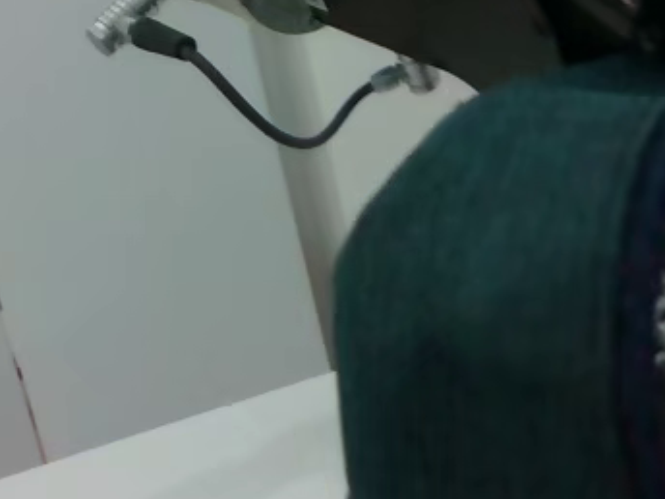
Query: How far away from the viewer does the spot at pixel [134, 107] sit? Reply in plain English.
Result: 118 cm or so.
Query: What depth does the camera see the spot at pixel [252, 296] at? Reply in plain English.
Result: 123 cm or so.
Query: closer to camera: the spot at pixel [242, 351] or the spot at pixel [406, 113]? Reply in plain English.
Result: The spot at pixel [406, 113], it seems.
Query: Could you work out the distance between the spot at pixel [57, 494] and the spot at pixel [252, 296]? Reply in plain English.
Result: It comes to 58 cm.
